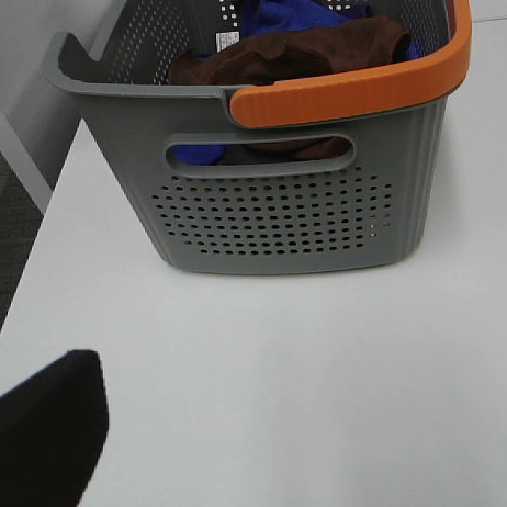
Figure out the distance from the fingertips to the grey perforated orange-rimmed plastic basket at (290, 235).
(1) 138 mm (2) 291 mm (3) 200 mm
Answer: 2
